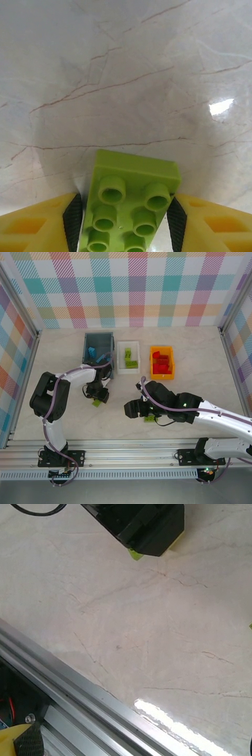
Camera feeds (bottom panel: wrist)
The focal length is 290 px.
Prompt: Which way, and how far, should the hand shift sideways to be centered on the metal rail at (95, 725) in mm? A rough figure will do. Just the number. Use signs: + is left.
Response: 58

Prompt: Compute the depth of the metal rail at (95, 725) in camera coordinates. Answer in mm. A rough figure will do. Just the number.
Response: 339

